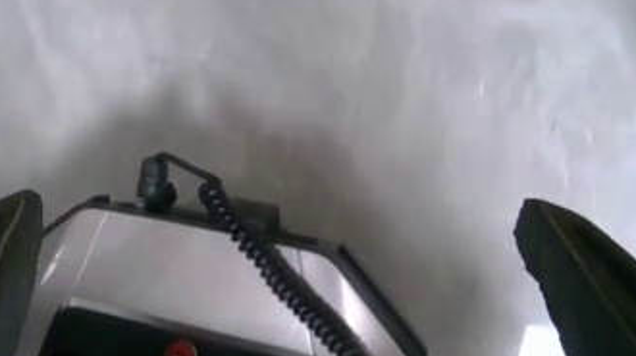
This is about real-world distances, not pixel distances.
How far is pixel <540, 149> from pixel <467, 152>?
=> Pixel <540, 149> and pixel <467, 152> are 0.075m apart.
What's the depth of pixel <467, 152> in this frame?
=> The z-distance from the camera to pixel <467, 152> is 0.733m.
Out of pixel <166, 274> and pixel <29, 137>, which one is the farther away?
=> Checking pixel <166, 274> against pixel <29, 137>, the farther from the camera turns out to be pixel <29, 137>.
Pixel <270, 112> — depth?
=> The camera sees pixel <270, 112> at a depth of 0.766m.
